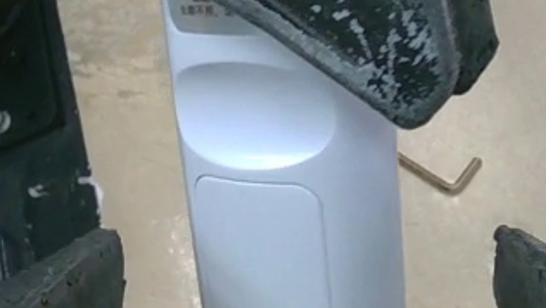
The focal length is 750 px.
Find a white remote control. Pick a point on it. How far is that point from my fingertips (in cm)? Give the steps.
Where the fingertips would meet: at (304, 247), depth ≈ 14.8 cm
White remote control: at (287, 142), depth ≈ 12.3 cm
Forward = object depth - fingertip depth = 12.3 - 14.8 = -2.5 cm
Right of the fingertips ≈ -0.3 cm
Down from the fingertips ≈ -2.1 cm
Straight-line distance = √(forward² + right² + down²) = √((-2.5)² + (-0.3)² + (-2.1)²) = 3.3 cm
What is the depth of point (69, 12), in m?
0.46
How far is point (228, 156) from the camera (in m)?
0.13
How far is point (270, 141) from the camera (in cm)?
12.4
